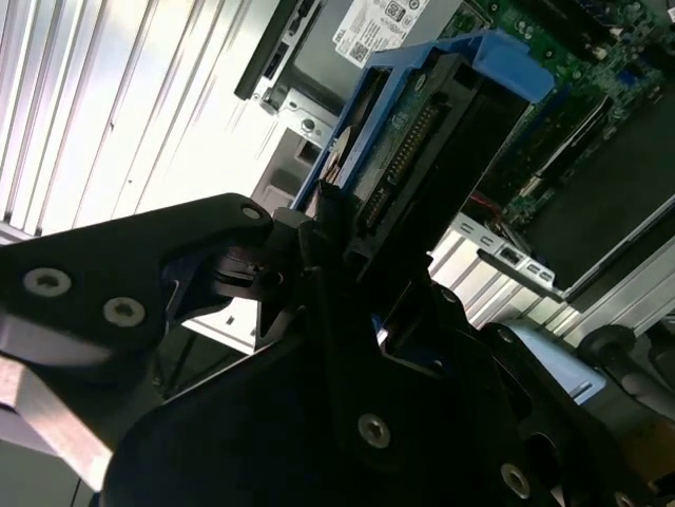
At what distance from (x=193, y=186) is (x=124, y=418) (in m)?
0.488

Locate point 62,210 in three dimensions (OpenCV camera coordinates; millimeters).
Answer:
(-353, -53, 536)

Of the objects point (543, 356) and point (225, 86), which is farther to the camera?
point (543, 356)

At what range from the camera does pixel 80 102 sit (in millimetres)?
468

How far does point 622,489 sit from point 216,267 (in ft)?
0.323

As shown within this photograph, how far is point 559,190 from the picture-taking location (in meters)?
0.490

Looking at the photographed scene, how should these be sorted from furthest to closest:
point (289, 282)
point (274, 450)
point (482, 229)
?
point (482, 229) → point (289, 282) → point (274, 450)

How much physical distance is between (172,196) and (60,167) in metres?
0.137

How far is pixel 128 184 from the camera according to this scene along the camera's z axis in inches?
20.34

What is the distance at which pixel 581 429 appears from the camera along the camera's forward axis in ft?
0.303

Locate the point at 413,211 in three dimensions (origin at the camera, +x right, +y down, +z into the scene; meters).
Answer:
(0.022, -0.011, 0.116)

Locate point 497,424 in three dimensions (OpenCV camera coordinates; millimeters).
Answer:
(30, 32, 78)

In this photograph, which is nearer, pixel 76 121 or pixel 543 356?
pixel 76 121

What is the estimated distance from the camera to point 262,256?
0.111 metres

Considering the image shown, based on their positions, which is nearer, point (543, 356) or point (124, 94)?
point (124, 94)

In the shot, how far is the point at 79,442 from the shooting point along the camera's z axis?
0.061 metres

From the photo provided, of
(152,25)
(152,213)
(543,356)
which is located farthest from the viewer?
(543,356)

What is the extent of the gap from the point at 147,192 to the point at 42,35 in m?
0.191

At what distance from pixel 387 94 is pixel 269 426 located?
0.396 feet

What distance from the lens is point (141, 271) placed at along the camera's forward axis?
77mm

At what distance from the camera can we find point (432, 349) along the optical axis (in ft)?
0.352

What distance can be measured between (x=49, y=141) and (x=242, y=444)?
562 millimetres

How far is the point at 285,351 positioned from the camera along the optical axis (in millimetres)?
79
